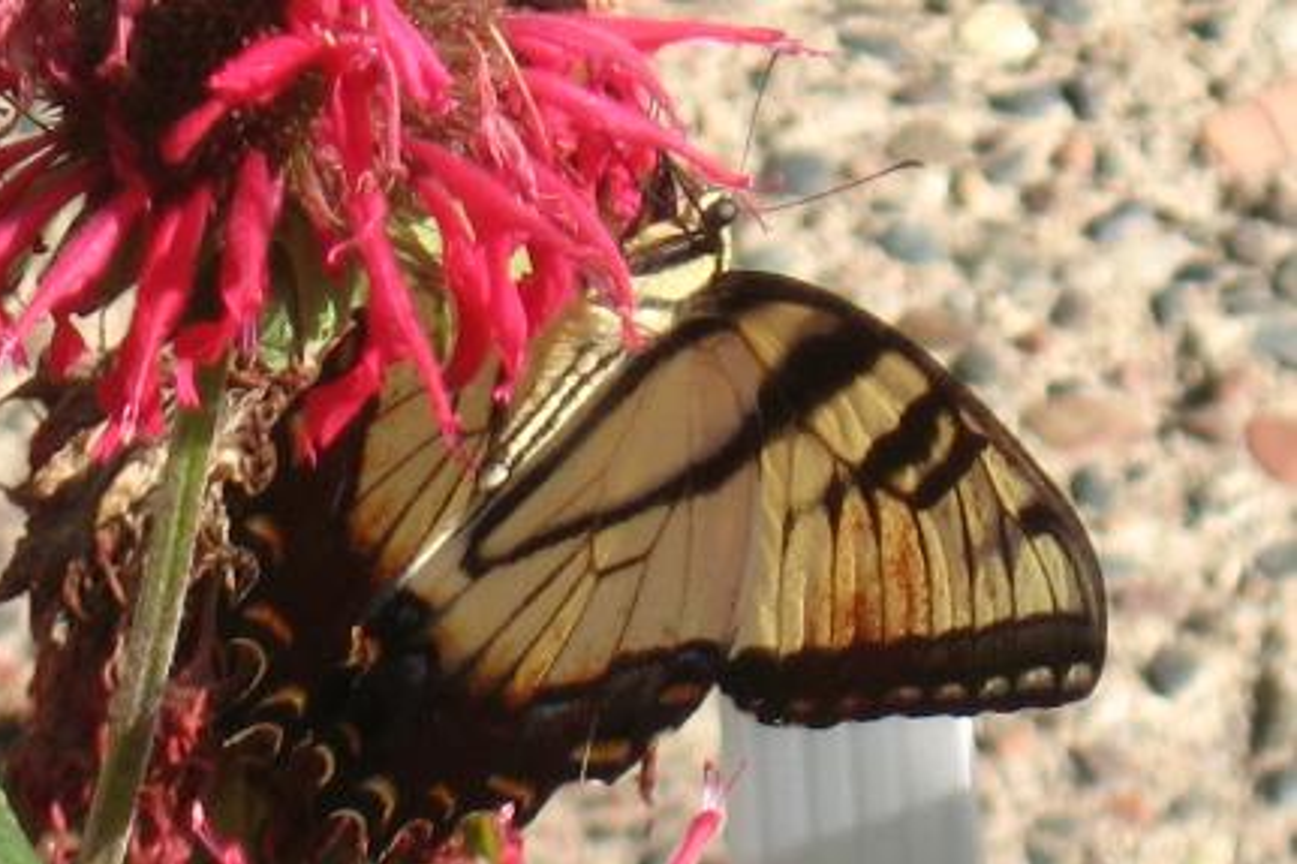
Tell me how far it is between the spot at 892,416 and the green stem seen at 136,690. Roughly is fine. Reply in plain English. I'd say 0.11 metres.
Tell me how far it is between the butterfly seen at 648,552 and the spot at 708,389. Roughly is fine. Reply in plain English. I'd say 0.02 metres.
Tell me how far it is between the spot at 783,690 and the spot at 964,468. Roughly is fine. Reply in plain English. I'd say 0.03 metres.
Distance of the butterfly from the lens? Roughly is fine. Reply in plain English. The butterfly sits about 0.46 metres away.
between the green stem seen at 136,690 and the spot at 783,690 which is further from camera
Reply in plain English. Looks like the spot at 783,690.
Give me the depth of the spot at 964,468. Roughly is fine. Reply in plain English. Looks like 0.44 metres.
